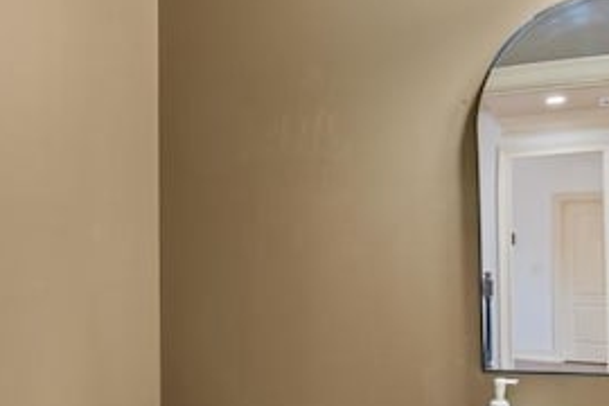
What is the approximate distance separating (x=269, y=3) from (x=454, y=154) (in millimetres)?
648

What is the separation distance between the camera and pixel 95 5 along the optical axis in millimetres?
1898

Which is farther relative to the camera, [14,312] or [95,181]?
[95,181]

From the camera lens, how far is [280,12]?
208cm

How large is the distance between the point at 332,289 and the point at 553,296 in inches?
21.4

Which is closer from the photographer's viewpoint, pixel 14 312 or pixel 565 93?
pixel 14 312

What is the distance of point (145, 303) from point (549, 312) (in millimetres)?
1044

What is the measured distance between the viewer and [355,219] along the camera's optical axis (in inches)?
77.9

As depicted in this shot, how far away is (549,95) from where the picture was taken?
1.87m

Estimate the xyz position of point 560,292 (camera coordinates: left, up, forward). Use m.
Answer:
(-0.61, -0.22, 1.83)

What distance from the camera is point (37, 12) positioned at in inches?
66.2

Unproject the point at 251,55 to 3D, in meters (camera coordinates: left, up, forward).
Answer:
(0.15, 0.40, 2.10)

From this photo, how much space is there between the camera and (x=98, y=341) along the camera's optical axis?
1834 millimetres

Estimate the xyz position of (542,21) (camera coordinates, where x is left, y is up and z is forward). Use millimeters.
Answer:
(-565, 429, 1871)

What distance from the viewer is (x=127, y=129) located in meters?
2.02

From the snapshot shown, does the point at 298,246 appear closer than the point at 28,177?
No

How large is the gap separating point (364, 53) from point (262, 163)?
1.28ft

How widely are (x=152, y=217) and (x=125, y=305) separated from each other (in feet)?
0.89

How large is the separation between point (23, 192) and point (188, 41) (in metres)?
0.74

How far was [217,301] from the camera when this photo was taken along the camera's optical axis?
81.4 inches

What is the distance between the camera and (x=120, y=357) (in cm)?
193
